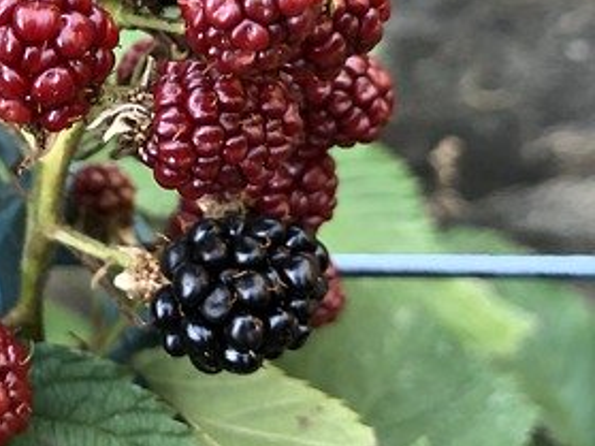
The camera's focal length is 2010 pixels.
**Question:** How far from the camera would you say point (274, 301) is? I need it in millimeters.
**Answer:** 225

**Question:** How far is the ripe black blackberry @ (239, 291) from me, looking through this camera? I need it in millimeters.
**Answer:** 222

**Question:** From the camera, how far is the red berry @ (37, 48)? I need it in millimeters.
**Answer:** 215

